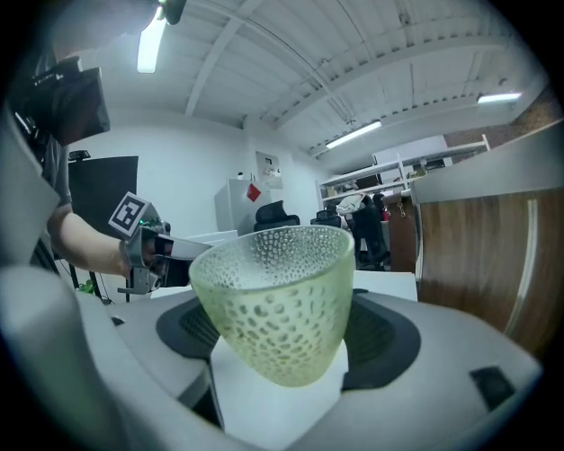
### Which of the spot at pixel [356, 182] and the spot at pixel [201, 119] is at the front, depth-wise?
The spot at pixel [201, 119].

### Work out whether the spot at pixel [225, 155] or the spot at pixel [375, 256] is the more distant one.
The spot at pixel [225, 155].

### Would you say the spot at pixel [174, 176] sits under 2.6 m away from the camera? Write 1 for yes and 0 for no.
1

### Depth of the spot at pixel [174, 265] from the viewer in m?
0.20 m.

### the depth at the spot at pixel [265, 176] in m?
2.02 m.

